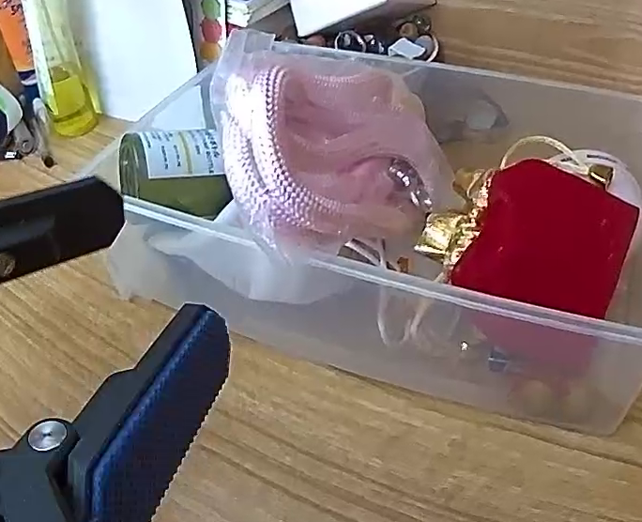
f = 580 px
Operator: Please report the distance between the lens and point (454, 271). Measure in cm.
Robot: About 22.4 centimeters
Operator: Report the depth value at point (196, 237). Measure in cm.
Robot: About 22.9 centimeters
Operator: Please identify which of point (597, 61) and point (432, 312) is nearest the camera.
Robot: Point (432, 312)
Operator: Camera distance of point (468, 382), in cm?
Robot: About 21.9 centimeters
